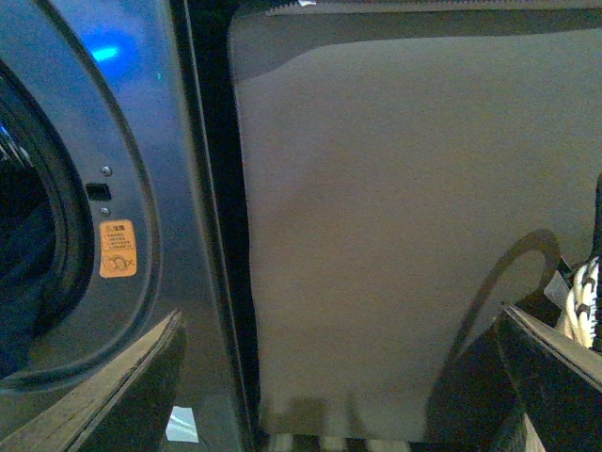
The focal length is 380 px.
Input: Does the washing machine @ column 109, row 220 lie left or right of the jaws?
Output: left
Input: What's the approach distance from the fingertips to the washing machine, in mm?
Output: approximately 215 mm
